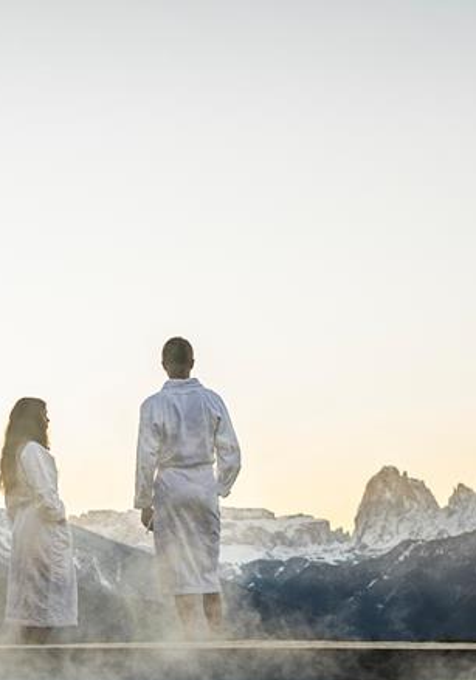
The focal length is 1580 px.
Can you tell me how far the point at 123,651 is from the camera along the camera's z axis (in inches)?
298

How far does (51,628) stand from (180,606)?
1.32m

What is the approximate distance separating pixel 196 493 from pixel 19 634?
1.85m

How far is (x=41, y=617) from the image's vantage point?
1072cm

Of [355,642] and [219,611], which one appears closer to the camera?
[355,642]

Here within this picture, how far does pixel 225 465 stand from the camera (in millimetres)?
10017

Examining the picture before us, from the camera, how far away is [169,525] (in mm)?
9967

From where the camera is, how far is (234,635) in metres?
9.87

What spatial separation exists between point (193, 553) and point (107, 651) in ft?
7.41

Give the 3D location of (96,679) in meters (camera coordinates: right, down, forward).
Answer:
(-0.68, 1.64, 7.59)

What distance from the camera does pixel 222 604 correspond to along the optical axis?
392 inches

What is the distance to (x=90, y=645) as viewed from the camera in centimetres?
829

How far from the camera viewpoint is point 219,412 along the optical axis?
995 cm

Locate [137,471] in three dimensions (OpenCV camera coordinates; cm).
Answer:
(-63, 83, 992)

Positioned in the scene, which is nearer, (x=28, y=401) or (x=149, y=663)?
(x=149, y=663)

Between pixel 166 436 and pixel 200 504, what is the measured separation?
0.48m

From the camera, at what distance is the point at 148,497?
991 cm

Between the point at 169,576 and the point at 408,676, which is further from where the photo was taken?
the point at 169,576

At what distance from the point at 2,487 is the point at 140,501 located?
116 cm

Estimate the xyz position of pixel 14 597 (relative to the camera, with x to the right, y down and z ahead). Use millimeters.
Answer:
(-1525, 1758, 10770)

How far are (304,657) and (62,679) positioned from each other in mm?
1273
